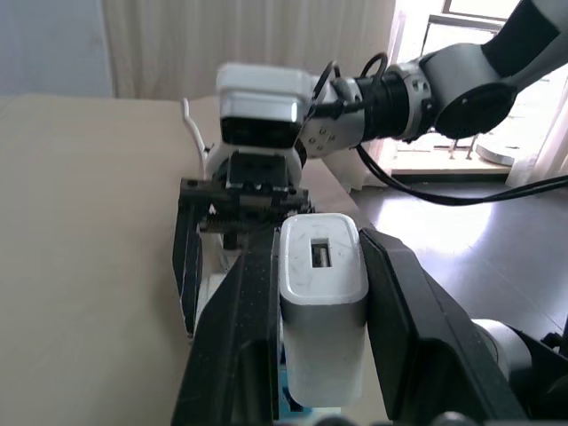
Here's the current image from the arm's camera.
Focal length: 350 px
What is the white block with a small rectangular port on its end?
A USB charger
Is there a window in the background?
Yes, there is a bright window at the upper right.
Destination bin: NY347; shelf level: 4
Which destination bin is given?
NY347
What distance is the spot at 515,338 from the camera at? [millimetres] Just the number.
355
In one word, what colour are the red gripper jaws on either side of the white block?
Black
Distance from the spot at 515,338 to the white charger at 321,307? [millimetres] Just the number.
373
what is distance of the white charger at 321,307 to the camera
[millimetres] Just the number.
80
